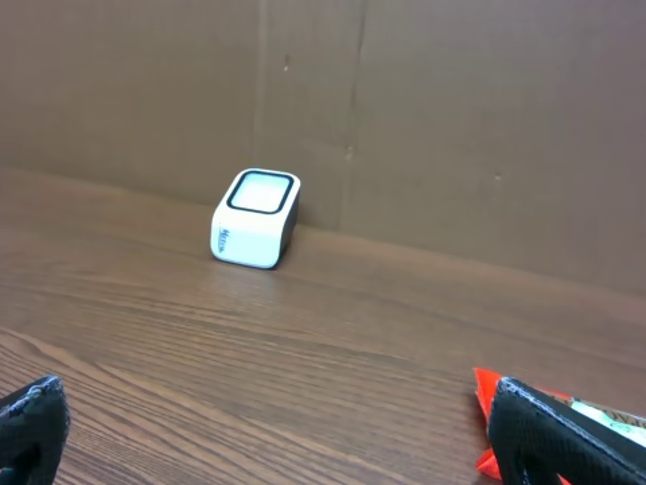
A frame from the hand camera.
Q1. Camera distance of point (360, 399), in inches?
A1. 14.0 in

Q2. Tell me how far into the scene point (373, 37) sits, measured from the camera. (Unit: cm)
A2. 55.4 cm

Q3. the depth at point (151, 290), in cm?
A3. 46.4 cm

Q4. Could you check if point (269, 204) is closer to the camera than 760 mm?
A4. Yes

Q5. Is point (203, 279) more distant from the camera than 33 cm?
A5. Yes

